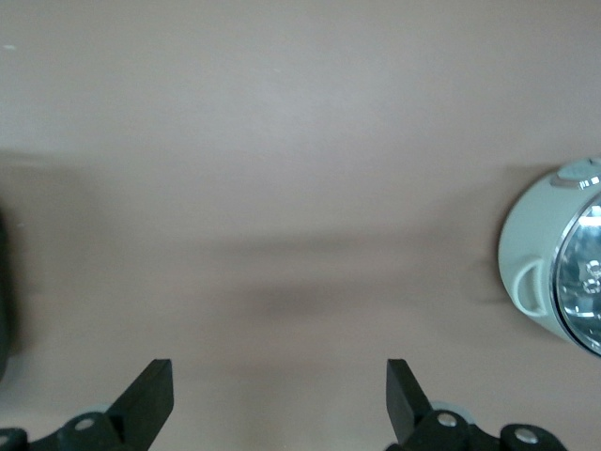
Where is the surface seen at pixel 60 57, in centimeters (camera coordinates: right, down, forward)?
(-33.1, -23.4, 49.2)

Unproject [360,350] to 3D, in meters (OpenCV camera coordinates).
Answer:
(0.089, 0.191, 0.571)

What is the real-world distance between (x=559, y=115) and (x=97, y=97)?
2.116ft

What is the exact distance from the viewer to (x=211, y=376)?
579mm

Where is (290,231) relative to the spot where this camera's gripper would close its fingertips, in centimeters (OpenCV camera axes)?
(-0.8, -5.9, 37.2)

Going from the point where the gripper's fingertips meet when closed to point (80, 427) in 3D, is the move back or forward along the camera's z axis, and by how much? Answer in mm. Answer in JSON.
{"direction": "back", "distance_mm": 63}

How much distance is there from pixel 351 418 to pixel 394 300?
0.703 feet

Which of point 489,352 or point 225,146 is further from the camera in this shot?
point 489,352

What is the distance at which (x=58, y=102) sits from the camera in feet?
1.649

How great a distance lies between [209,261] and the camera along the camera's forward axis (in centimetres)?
54.5

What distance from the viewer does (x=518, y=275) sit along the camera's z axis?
451 mm

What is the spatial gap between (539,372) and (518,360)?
1.65 inches

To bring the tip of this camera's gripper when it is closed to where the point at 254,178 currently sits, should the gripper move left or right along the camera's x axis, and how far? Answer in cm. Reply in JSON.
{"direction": "left", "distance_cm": 6.0}

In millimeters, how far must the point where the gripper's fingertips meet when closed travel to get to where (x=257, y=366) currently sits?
445

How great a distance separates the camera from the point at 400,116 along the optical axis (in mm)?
506

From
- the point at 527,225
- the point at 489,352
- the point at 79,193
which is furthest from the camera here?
the point at 489,352

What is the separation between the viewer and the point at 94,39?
1.599 feet

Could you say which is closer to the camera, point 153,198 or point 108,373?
point 153,198

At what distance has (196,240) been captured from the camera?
1.767ft

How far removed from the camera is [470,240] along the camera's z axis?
0.538 meters

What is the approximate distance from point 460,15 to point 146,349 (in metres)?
0.666

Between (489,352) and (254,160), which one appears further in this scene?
(489,352)

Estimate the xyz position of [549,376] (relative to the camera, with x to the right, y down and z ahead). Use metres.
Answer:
(0.395, 0.235, 0.579)

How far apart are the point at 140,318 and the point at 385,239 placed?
395 mm

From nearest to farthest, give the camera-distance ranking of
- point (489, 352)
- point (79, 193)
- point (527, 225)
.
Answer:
point (527, 225) < point (79, 193) < point (489, 352)

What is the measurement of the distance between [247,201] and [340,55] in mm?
238

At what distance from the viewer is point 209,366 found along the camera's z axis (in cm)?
57.7
